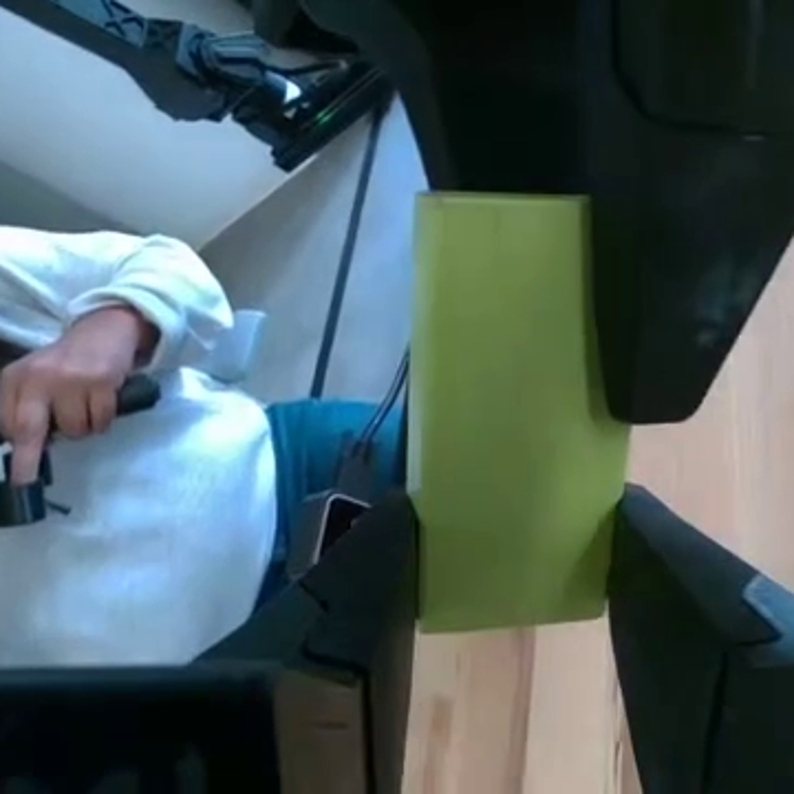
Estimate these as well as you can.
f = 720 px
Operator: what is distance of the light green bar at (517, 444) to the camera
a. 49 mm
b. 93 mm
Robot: b.
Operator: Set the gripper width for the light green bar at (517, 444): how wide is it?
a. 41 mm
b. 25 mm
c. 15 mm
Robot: b.
